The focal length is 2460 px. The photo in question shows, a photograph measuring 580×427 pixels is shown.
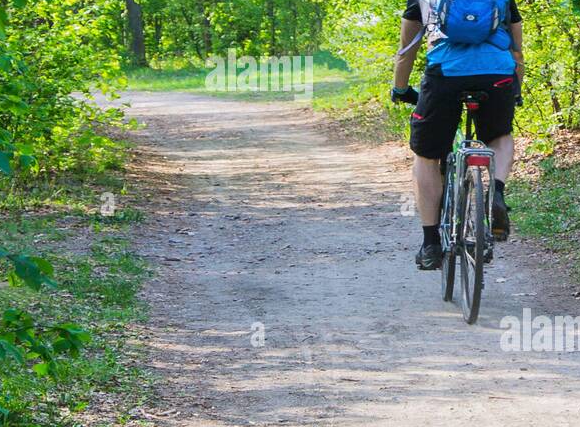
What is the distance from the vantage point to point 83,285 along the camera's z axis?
19.5m

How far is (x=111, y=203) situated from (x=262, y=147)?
12.4 metres

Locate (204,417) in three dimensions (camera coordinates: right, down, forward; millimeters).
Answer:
(-467, 1113, 13476)

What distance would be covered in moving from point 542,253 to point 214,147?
18810 mm

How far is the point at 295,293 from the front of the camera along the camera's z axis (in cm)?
1930

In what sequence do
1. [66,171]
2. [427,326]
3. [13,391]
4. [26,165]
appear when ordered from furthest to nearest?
1. [66,171]
2. [427,326]
3. [13,391]
4. [26,165]

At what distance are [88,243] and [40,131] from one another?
117 cm

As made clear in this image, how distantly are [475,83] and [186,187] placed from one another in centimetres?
1473

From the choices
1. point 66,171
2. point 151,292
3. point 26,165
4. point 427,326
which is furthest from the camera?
point 66,171

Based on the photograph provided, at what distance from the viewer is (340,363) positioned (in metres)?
15.2

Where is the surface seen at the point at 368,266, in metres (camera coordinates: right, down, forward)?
(0.67, 0.45, 21.03)

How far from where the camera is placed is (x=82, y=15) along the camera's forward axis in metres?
24.6

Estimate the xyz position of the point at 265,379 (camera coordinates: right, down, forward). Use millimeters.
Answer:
(-147, 993, 14765)

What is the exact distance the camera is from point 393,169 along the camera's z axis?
32583 mm

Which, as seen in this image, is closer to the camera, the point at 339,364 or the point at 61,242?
the point at 339,364

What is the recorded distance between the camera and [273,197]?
29.4 meters

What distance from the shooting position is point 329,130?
4271 cm

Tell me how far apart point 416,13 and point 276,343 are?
272 cm

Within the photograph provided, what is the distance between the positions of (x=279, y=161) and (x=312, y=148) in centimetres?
268

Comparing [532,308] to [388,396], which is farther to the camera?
[532,308]

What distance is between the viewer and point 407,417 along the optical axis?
12940 mm

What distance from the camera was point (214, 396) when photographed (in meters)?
14.2

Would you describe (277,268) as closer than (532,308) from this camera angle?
No
